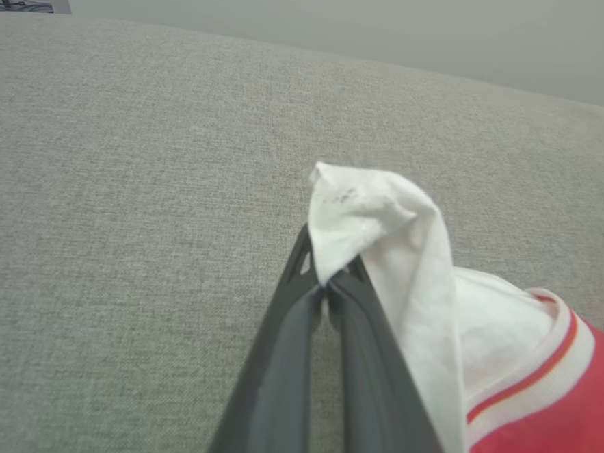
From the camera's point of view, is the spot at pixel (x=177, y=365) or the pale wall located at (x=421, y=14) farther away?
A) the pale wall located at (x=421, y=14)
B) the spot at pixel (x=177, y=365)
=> A
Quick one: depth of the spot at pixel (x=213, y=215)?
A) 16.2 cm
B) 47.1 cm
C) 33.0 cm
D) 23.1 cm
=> A
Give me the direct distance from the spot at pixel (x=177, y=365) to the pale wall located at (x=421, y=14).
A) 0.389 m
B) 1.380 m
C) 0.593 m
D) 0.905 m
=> C
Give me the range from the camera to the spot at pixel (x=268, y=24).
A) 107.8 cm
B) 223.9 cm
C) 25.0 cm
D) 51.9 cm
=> D
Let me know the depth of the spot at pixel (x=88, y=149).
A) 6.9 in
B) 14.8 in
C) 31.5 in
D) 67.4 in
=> A
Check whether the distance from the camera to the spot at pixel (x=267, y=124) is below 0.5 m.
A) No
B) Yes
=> B
